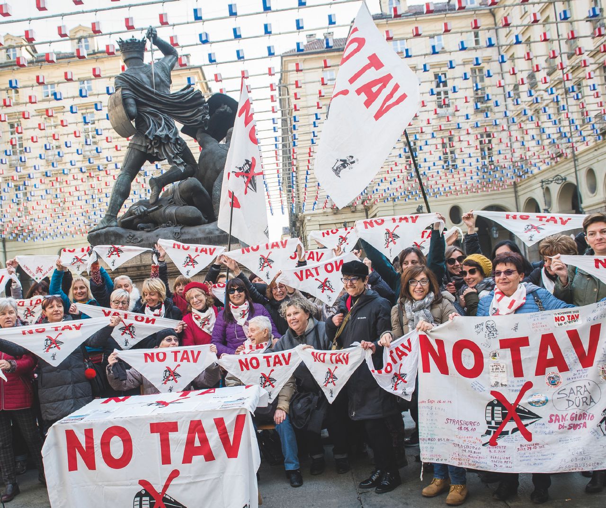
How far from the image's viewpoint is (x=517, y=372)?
12.3 ft

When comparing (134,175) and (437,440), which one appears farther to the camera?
(134,175)

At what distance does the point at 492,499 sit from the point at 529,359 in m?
0.99

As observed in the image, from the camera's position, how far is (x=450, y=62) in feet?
48.3

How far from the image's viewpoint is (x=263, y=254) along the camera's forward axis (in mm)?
6266

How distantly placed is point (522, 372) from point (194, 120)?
6.41 metres

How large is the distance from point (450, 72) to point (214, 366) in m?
30.3

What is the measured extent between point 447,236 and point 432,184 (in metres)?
24.2

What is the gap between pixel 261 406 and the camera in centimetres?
460

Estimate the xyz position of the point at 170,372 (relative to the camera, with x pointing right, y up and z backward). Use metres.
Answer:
(-1.11, -1.00, -4.62)

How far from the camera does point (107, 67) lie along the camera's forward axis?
38.3 meters

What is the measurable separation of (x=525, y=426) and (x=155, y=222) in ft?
19.5

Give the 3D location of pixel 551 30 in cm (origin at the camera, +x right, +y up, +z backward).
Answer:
(1261, 1135, -2798)

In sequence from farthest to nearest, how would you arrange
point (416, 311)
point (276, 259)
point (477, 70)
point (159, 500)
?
point (477, 70), point (276, 259), point (416, 311), point (159, 500)

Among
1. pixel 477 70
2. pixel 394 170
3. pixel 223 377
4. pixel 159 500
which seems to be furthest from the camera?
pixel 477 70

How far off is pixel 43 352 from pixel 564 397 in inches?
153

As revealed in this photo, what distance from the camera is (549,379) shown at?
3.69 m

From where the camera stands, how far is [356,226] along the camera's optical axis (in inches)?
250

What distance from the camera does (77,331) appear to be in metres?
4.49

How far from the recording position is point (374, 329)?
4.39 m

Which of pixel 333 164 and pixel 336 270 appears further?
pixel 336 270

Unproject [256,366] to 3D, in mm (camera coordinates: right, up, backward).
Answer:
(-384, -924, -4539)
